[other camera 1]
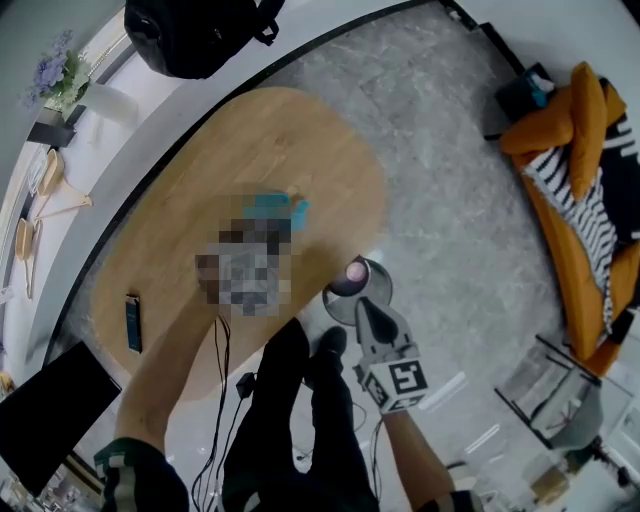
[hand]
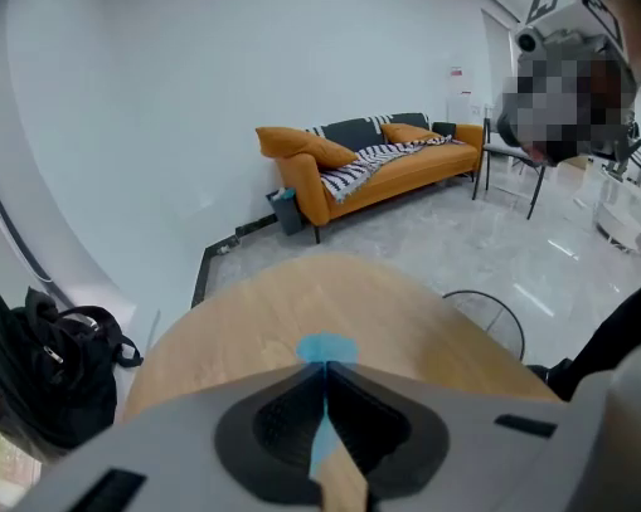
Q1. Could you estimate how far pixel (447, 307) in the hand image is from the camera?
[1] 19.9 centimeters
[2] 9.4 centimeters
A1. 1

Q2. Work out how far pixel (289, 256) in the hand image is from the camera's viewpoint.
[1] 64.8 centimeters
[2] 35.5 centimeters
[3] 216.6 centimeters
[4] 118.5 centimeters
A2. 4

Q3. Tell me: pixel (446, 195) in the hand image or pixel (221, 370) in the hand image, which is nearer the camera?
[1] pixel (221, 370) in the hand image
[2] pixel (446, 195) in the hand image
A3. 1

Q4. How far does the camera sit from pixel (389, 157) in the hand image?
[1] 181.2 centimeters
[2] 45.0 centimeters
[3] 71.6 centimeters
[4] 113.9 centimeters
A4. 4

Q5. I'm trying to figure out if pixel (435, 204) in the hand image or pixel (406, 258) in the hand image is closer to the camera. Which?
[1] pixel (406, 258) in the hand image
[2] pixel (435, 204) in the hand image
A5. 1

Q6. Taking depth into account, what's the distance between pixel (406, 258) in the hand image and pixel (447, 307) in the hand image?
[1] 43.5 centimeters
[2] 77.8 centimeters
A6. 2

